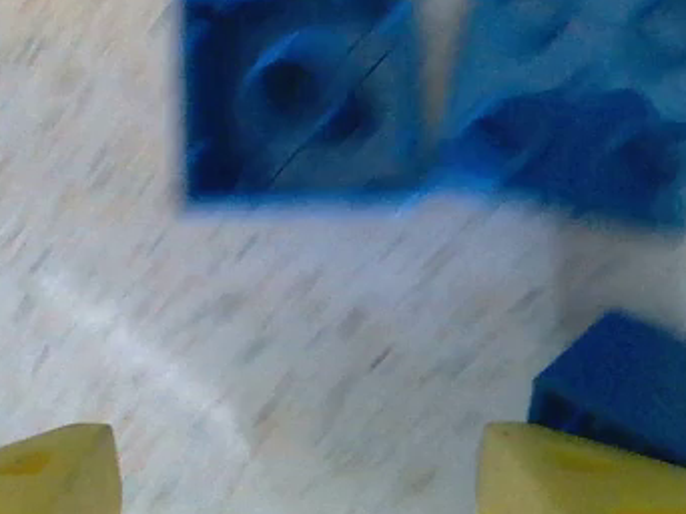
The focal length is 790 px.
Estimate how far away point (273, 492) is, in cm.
12.5
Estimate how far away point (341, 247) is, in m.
0.12
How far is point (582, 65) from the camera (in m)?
0.09
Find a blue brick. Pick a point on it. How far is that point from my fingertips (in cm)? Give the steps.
Where the fingertips would meet: at (297, 462), depth ≈ 9.3 cm
Blue brick: at (303, 83), depth ≈ 10.4 cm
Ahead = object depth - fingertip depth = 10.4 - 9.3 = 1.1 cm
Right of the fingertips ≈ 0.1 cm
Down from the fingertips ≈ -4.6 cm
Total distance = √(ahead² + right² + down²) = √(1.1² + 0.1² + (-4.6)²) = 4.7 cm
